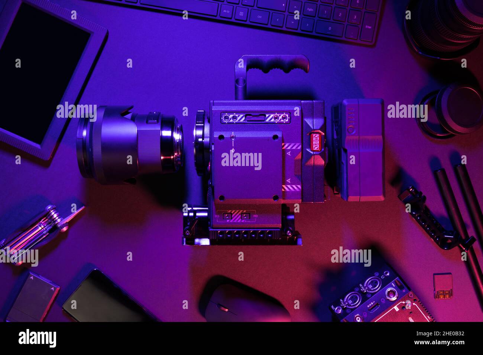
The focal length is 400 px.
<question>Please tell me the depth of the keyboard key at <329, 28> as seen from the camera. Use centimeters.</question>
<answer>Maybe 51.8 cm.</answer>
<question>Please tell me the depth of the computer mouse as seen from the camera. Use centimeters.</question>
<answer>Maybe 50.2 cm.</answer>
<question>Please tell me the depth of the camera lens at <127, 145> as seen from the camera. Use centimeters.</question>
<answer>Maybe 44.4 cm.</answer>
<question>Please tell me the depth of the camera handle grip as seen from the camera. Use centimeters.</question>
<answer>Maybe 47.3 cm.</answer>
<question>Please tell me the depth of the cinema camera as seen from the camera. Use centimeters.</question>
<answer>Maybe 42.8 cm.</answer>
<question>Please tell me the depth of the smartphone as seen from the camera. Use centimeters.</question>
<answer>Maybe 51.8 cm.</answer>
